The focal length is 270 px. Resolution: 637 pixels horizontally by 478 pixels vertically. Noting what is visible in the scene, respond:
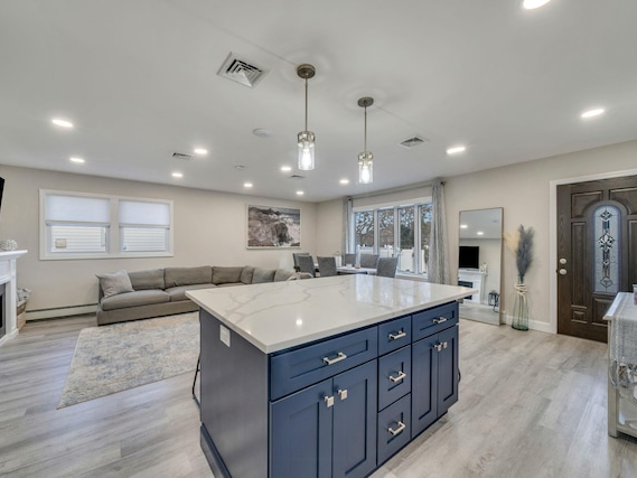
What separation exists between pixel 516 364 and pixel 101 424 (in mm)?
3858

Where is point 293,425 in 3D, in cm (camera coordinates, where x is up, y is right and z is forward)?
(-79, -10, 115)

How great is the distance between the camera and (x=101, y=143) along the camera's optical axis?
3409 millimetres

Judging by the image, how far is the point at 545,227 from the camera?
13.0 feet

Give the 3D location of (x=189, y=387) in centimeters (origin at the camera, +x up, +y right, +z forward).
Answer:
(-138, -119, 253)

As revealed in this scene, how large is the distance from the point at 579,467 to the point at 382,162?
12.0ft

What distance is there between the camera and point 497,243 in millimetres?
4456

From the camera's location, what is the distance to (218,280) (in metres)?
6.16

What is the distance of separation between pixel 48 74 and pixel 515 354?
5140mm

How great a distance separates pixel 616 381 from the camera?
69.6 inches

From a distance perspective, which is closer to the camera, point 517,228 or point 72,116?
point 72,116

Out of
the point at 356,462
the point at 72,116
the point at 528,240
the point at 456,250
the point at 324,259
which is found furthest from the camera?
the point at 324,259

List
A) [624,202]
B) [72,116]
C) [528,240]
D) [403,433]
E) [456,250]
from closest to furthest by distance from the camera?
1. [403,433]
2. [72,116]
3. [624,202]
4. [528,240]
5. [456,250]

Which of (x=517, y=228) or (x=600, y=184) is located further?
(x=517, y=228)

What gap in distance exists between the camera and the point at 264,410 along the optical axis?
1.10m

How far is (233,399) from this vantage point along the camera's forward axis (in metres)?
1.40

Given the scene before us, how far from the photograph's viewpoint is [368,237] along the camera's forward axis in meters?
6.87

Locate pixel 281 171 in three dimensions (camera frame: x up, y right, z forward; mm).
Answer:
(1166, -636, 4723)

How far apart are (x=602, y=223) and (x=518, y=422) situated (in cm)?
307

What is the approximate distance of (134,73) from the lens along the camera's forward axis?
199 centimetres

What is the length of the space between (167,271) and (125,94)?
408 cm

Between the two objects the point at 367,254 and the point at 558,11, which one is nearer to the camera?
the point at 558,11

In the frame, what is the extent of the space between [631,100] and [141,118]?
449 centimetres
